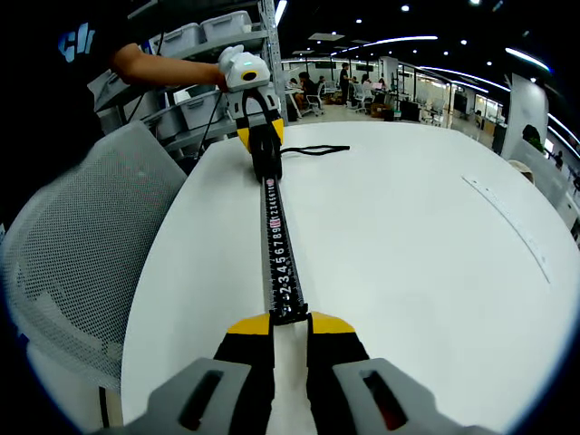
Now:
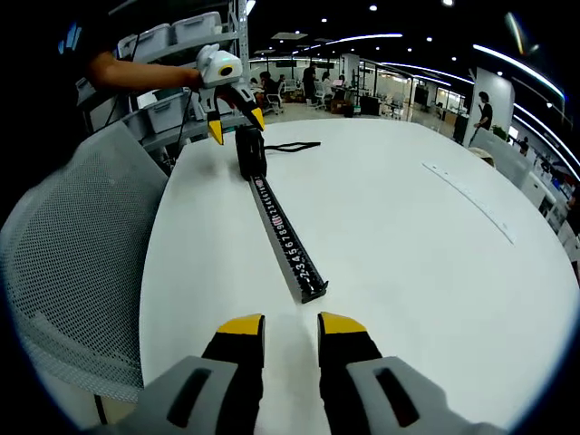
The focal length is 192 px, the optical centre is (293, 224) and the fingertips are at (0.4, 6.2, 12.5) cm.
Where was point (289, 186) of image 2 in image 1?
[312, 189]
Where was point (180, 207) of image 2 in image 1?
[194, 207]
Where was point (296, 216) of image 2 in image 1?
[312, 221]
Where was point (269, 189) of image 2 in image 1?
[277, 190]
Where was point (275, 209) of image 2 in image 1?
[277, 210]
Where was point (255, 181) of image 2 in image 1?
[265, 181]
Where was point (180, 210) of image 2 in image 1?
[193, 210]
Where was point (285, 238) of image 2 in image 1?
[278, 244]
